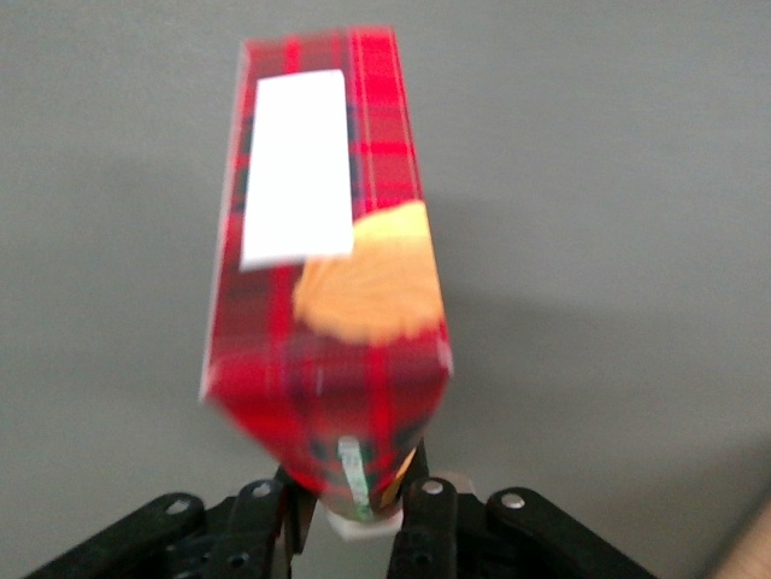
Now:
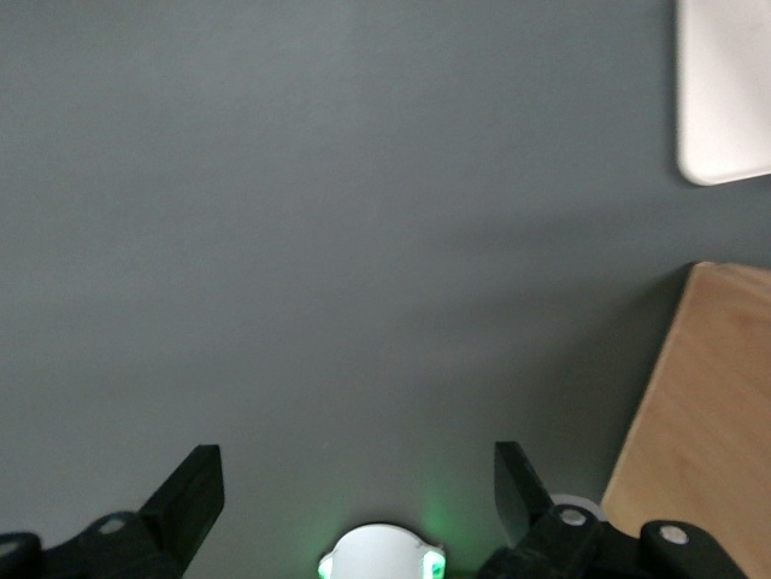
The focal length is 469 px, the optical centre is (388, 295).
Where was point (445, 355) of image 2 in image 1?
[463, 472]
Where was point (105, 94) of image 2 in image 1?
out of view
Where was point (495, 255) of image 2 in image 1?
[590, 345]
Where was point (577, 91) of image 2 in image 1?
out of view
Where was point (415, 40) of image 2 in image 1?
out of view
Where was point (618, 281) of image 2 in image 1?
[730, 426]
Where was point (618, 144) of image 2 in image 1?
out of view
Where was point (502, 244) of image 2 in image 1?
[605, 332]
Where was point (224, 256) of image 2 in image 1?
[160, 218]
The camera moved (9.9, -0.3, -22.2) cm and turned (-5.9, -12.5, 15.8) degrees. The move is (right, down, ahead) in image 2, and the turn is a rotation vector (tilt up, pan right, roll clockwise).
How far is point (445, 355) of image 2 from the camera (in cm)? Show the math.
Same point in image 1: (463, 472)
Lens distortion: small
Corrected for the turn = (463, 472) rotated by (5.9, 12.5, -15.8) degrees = (610, 387)
Shift in x = 610 − 445 = 165 px
Pixels from centre = 610 − 388 = 222 px
Depth = (focal length × move right − pixels from centre × move ahead) / shift = (469 × 9.9 − 222 × (-22.2)) / 165 = (4643.1 − (-4928.4)) / 165 = 9571.5 / 165 = 58.0 cm
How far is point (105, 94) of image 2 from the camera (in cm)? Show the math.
Same point in image 1: out of view, so can't triangulate
Depth ≈ 48.6 cm
